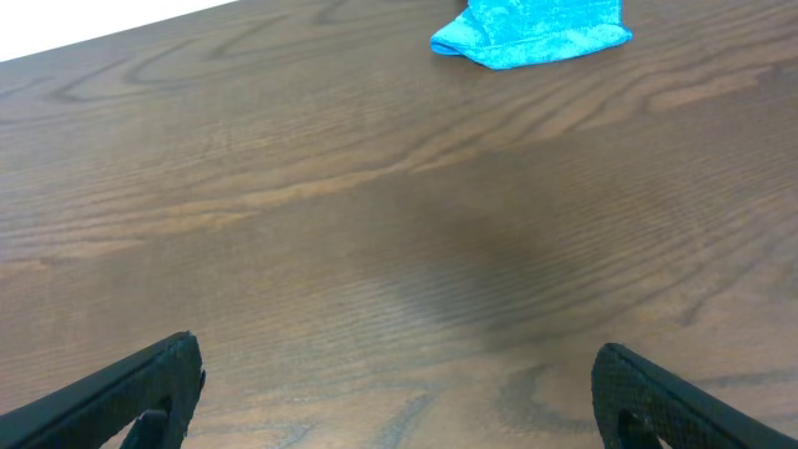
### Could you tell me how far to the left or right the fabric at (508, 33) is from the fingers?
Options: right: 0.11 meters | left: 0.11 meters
right: 0.11 meters

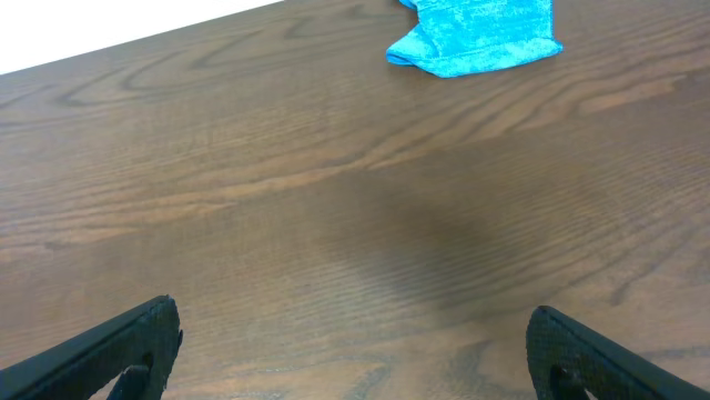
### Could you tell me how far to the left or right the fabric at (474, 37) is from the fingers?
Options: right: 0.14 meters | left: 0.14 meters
right: 0.14 meters

